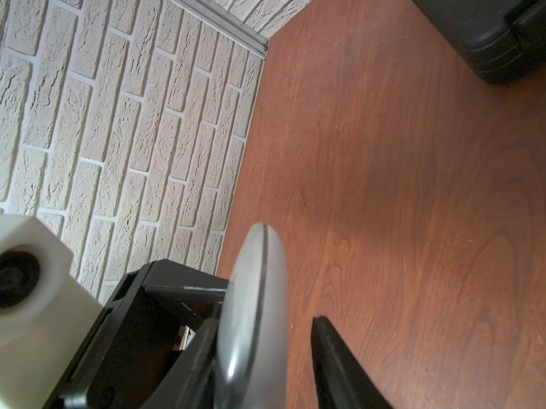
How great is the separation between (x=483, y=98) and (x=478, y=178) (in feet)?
0.209

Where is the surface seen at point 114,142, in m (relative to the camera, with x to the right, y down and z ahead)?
(-0.354, -0.130, 0.502)

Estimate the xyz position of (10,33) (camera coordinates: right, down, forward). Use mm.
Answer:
(-476, -290, 395)

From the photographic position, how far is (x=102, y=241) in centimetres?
51.5

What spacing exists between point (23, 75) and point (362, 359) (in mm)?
693

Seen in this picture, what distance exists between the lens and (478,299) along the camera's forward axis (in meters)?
0.178

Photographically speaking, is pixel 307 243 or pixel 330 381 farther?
pixel 307 243

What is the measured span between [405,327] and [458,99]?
19.7 cm

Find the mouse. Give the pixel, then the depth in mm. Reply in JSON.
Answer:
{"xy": [255, 318], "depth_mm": 66}

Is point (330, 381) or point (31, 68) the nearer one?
point (330, 381)

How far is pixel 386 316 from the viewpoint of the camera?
0.228m

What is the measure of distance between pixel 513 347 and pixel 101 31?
2.424ft

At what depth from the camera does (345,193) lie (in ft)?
0.965

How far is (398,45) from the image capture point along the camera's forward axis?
0.269 m

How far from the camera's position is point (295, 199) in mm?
374

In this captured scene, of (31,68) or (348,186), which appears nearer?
(348,186)

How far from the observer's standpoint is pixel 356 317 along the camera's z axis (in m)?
0.252

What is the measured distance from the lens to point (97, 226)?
19.90 inches
